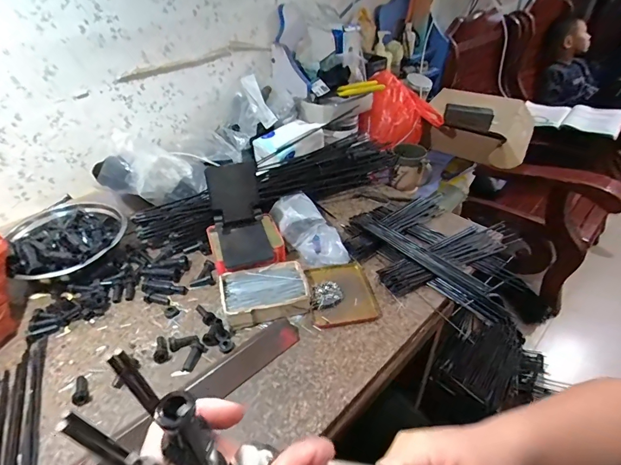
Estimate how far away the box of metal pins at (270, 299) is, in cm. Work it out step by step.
Edges: (221, 303), (308, 285)
True span ≈ 13.8 cm
Span in pixels = √((308 − 221)² + (303 − 285)²) = 89 px
Focal length ≈ 370 px
Depth = focal length × true span / span in pixels = 370 × 13.8 / 89 = 57.4 cm
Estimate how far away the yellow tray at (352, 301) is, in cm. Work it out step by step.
Edges: (313, 317), (379, 306)
True span ≈ 10.7 cm
Span in pixels = √((379 − 313)² + (317 − 306)²) = 67 px
Depth = focal length × true span / span in pixels = 370 × 10.7 / 67 = 59.1 cm
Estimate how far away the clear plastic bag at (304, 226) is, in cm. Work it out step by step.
Edges: (282, 197), (334, 265)
True span ≈ 15.8 cm
Span in pixels = √((334 − 282)² + (265 − 197)²) = 86 px
Depth = focal length × true span / span in pixels = 370 × 15.8 / 86 = 68.0 cm
